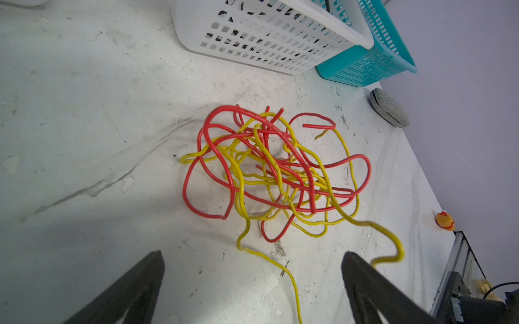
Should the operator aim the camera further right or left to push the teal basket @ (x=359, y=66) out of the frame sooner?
left
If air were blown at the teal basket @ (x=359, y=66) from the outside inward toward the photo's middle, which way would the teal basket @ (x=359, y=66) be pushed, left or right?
left
